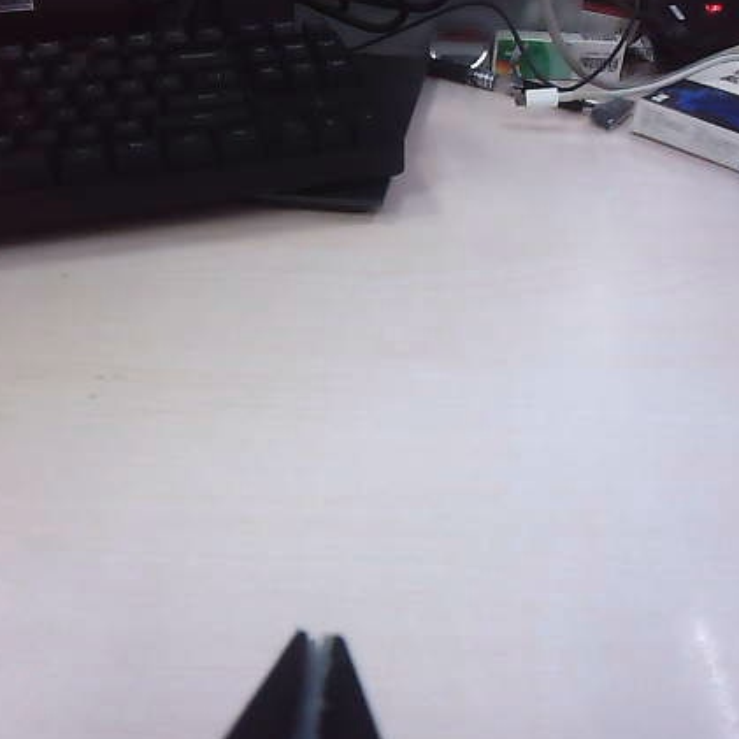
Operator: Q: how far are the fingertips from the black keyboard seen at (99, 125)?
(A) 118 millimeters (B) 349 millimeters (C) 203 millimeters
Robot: B
